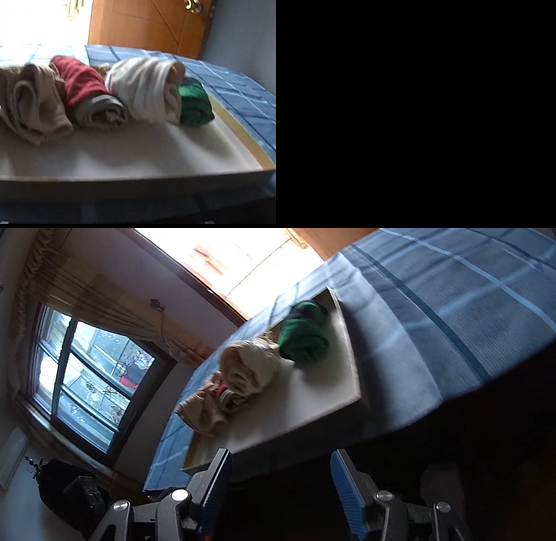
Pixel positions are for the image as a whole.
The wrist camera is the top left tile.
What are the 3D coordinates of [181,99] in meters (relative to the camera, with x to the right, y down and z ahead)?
(0.057, -0.018, 0.289)

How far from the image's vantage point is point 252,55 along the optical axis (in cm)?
77.9

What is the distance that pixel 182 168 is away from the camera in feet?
0.735

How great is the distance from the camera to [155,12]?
3.460 feet

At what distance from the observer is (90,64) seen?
467 millimetres

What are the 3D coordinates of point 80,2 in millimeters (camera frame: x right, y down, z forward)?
(-515, -1116, 1965)

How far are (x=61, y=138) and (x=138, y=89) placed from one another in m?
0.095

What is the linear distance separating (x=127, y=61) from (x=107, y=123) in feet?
0.267

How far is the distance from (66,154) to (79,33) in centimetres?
215.7

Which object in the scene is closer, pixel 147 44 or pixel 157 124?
pixel 157 124

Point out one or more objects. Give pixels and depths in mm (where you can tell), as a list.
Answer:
- beige roll (31, 103): 180 mm
- green roll (194, 105): 289 mm
- shallow white cardboard tray (124, 164): 209 mm
- cream-white roll (147, 92): 226 mm
- grey band (89, 106)

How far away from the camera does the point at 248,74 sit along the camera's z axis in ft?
2.652

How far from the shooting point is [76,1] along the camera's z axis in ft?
6.343

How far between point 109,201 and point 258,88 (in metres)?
0.693

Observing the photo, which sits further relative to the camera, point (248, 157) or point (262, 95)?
point (262, 95)

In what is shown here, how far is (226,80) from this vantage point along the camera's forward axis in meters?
0.632

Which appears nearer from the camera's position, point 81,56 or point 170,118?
point 170,118

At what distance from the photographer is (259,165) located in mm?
248
